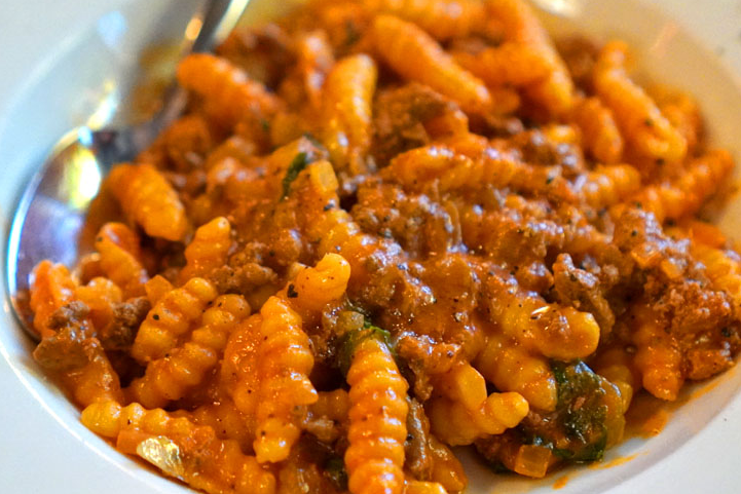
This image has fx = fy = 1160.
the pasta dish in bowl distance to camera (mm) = 234
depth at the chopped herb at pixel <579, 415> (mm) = 224
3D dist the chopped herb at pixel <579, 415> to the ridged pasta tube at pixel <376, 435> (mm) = 45
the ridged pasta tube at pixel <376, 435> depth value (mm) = 205
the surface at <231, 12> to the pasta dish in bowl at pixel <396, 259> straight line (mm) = 99
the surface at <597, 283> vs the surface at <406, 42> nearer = surface at <597, 283>
